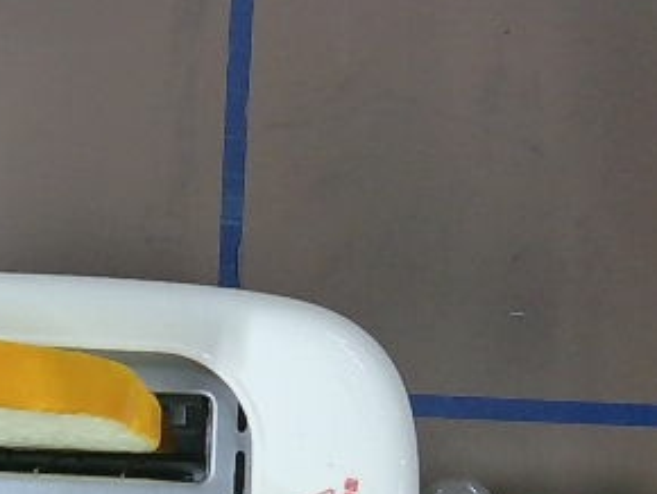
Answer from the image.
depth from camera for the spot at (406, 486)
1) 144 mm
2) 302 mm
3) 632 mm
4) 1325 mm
2
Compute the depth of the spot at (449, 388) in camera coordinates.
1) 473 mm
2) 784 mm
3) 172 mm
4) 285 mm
1
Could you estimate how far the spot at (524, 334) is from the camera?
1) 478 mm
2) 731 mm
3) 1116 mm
1
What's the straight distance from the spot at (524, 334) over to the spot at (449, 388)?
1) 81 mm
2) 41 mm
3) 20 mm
2
